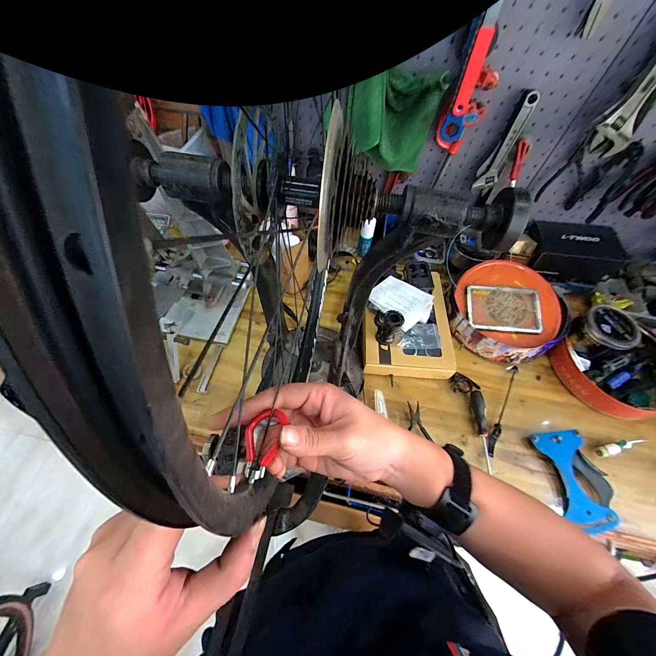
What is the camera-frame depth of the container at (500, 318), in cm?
77.8
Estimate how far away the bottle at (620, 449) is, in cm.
67.0
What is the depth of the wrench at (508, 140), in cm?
68.2
